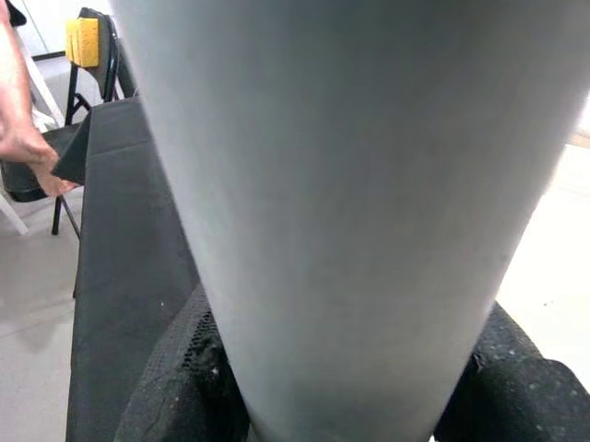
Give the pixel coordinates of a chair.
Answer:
(104, 72)

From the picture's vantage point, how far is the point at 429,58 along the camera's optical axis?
34 mm

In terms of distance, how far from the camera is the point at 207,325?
0.216ft

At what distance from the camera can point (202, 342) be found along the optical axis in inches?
2.49

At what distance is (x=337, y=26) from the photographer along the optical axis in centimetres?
3.2

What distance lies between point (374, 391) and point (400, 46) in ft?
0.146

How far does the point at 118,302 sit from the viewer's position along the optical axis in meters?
0.243

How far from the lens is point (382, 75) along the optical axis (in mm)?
34

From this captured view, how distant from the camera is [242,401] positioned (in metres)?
0.066

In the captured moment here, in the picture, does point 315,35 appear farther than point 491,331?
No

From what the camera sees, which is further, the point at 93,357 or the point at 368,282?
the point at 93,357

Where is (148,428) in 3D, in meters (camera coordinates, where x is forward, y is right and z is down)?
(0.053, -0.021, 0.030)

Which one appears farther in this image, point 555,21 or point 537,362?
point 537,362

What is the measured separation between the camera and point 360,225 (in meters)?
0.042

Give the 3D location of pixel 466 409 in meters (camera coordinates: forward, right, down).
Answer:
(0.061, 0.029, 0.032)

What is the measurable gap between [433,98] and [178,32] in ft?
0.083
